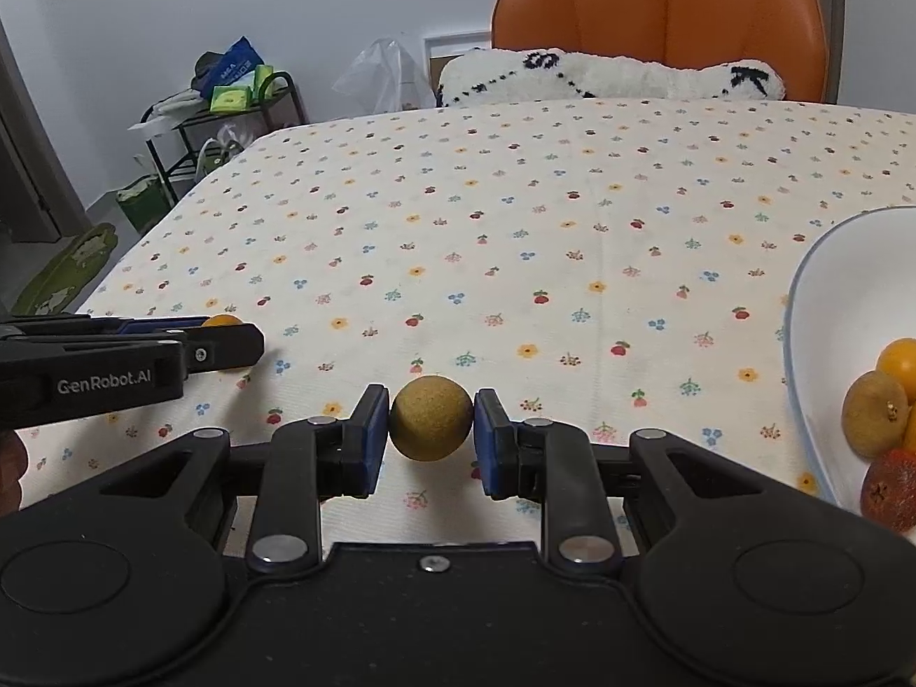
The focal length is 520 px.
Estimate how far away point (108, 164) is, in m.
2.227
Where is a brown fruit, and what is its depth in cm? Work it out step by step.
Position in the image: (433, 412)
Endpoints: (418, 460), (443, 377)
Span in pixels = sqrt((443 - 418)^2 + (460 - 377)^2) = 87 px
True span: about 2.3 cm
Distance = focal length * true span / span in pixels = 520 * 2.3 / 87 = 13.7 cm
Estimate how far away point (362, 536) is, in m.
0.153
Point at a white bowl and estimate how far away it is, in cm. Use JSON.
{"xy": [884, 276], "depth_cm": 15.5}
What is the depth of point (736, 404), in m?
0.160
